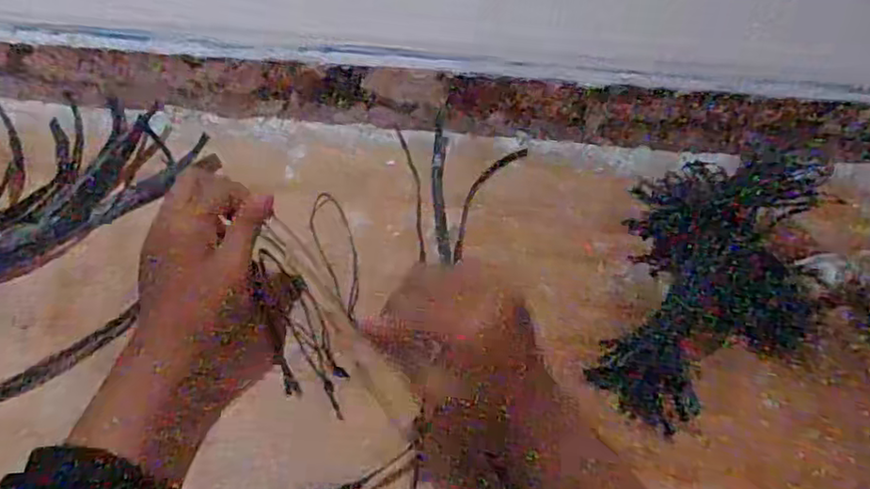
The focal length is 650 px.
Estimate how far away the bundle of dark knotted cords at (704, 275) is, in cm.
46.5
